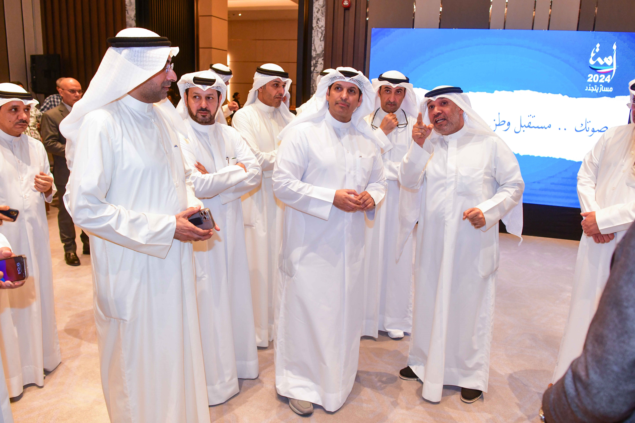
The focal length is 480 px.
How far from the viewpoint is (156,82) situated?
2094 millimetres

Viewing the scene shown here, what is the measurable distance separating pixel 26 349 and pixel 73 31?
736 cm

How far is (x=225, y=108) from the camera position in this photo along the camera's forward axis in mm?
4922

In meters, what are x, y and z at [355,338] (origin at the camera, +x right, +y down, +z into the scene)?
(0.23, 0.76, 2.87)

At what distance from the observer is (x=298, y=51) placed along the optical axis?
704cm

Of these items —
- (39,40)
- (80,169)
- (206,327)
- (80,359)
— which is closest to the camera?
(80,169)

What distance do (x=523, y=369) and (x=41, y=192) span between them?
345 centimetres

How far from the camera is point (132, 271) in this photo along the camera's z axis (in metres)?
2.04

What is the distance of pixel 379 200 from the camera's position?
112 inches

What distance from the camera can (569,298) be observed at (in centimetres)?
480

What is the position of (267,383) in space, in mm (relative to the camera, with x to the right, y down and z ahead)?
(-324, 1112, 3092)

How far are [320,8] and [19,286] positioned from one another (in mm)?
6176

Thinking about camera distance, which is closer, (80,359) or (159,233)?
(159,233)

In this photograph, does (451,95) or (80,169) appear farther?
(451,95)

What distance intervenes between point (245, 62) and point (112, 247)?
1467cm

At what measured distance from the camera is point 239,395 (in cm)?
294

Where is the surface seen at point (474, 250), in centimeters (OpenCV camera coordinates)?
(93, 23, 284)

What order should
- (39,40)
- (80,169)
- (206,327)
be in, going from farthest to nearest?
(39,40) → (206,327) → (80,169)

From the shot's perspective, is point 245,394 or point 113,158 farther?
point 245,394

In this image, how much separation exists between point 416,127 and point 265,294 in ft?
5.48

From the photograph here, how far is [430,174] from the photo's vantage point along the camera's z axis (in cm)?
296

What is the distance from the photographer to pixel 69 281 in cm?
479

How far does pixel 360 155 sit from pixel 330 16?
4760 mm
